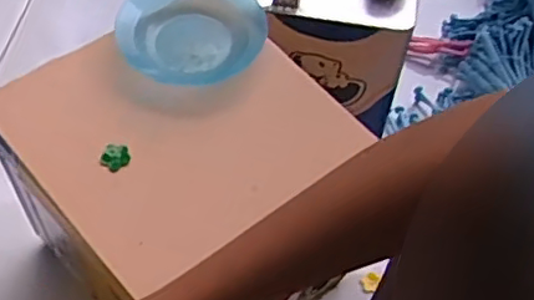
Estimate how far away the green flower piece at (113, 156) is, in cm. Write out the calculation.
Opposite edges: (99, 158), (131, 158)
Real size: about 2.6 cm
Size in pixels = 131 - 99 = 32 px
Focal length: about 710 px
Distance from the camera = focal length * real size / size in pixels = 710 * 2.6 / 32 = 57.7 cm
